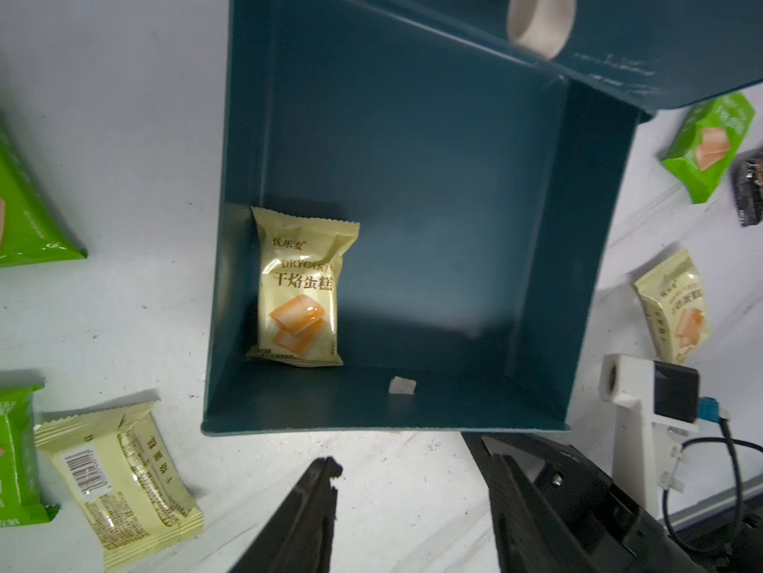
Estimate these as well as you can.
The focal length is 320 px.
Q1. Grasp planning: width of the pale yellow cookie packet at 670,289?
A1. 4.8 cm

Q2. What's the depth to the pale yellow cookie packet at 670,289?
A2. 25.1 cm

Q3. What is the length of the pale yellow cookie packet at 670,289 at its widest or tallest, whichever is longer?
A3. 8.0 cm

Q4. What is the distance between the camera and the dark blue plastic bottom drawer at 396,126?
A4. 18.5 cm

